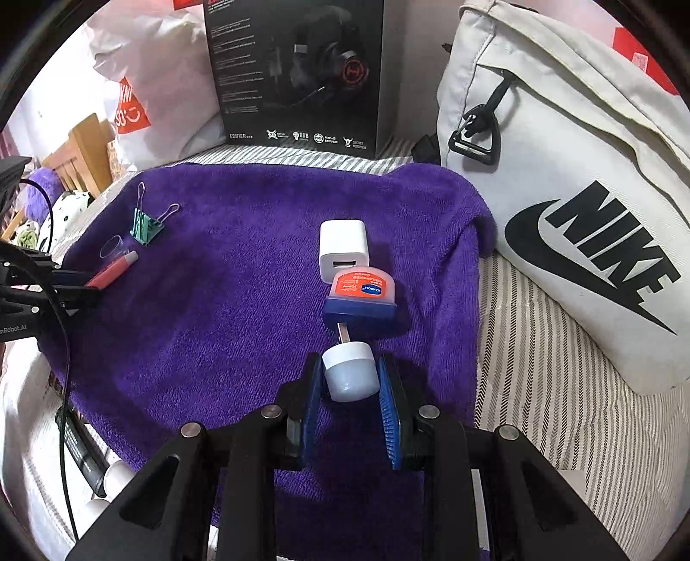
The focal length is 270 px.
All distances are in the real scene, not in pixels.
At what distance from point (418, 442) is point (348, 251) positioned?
9.8 centimetres

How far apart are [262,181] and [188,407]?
0.544ft

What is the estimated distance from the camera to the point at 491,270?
0.563ft

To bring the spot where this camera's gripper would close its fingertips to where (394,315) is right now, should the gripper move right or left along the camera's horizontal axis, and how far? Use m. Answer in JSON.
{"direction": "right", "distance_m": 0.020}

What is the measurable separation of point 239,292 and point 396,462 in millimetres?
129

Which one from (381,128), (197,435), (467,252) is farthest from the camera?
(381,128)

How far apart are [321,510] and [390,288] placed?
11.3 centimetres

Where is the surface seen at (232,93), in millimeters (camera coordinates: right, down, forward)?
(-142, -239, 228)

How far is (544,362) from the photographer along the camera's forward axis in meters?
0.13

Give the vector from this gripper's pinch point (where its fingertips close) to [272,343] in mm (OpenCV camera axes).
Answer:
(-42, -10, 5)

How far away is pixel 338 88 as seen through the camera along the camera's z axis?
20.1cm

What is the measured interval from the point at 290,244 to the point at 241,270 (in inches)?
1.47

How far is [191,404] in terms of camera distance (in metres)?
0.11

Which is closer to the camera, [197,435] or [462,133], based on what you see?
[197,435]

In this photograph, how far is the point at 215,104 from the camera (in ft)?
0.82

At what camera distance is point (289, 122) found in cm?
24.8

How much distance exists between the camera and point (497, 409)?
116 mm

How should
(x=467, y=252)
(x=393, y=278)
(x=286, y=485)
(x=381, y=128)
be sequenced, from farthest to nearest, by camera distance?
(x=381, y=128) → (x=393, y=278) → (x=467, y=252) → (x=286, y=485)

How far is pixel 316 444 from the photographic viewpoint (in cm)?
10.5

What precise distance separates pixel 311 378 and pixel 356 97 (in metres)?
0.24

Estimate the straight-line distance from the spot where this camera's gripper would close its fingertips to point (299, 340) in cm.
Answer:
3.1

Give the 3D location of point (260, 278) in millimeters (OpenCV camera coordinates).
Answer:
(-56, -9, 159)

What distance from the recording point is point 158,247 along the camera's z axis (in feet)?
0.59

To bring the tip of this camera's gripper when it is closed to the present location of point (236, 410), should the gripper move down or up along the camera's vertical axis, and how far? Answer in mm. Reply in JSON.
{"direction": "down", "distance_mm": 21}

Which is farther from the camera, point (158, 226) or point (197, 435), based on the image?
point (158, 226)

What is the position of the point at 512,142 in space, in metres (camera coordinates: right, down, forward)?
(0.095, -0.089, 0.117)

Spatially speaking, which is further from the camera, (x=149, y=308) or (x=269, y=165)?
(x=269, y=165)
